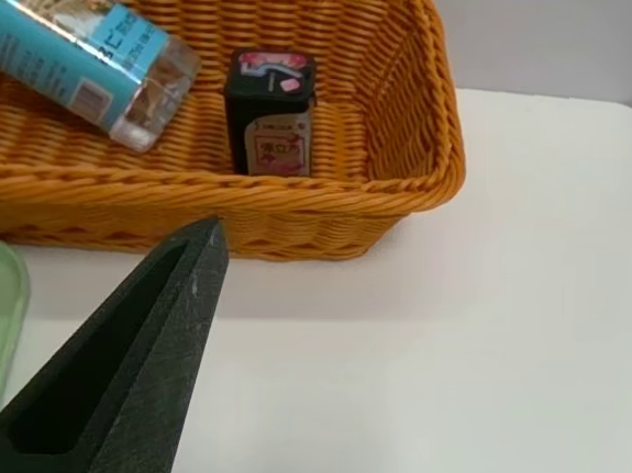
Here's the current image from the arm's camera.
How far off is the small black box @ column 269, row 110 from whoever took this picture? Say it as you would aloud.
Fourteen inches.

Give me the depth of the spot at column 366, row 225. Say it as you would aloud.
Fifteen inches.

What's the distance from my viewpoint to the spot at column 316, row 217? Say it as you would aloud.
Fourteen inches.

